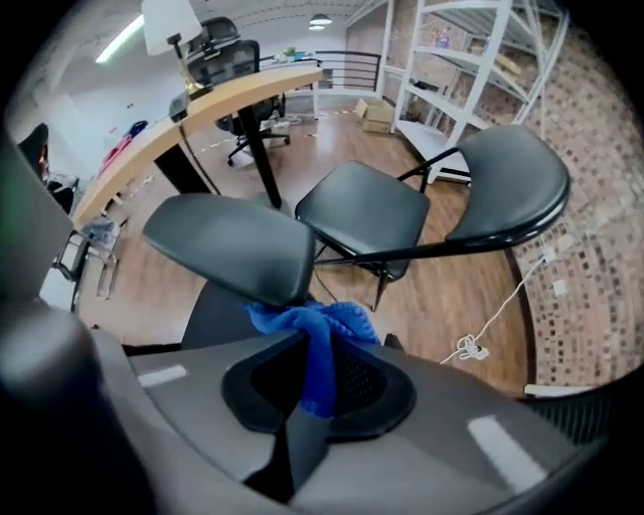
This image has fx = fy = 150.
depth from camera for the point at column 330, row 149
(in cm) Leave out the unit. 128.8
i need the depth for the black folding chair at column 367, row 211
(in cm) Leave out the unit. 45.3
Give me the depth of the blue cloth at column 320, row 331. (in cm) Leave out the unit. 9.0
